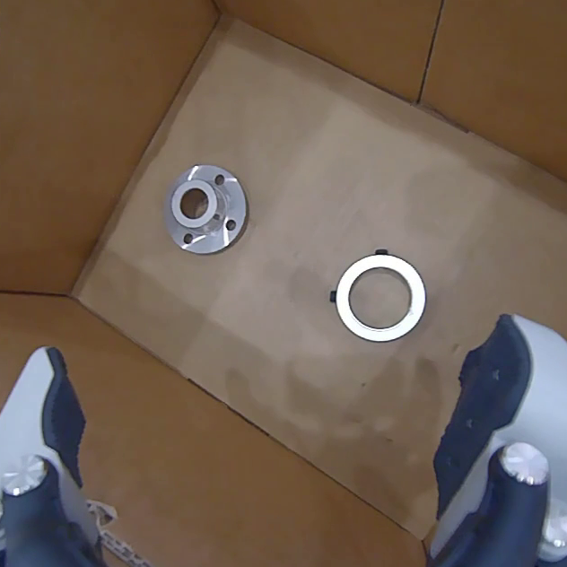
What's the grasp width for the flange @ (x=205, y=207)? Report lengths in millimeters.
Looks like 50 mm.

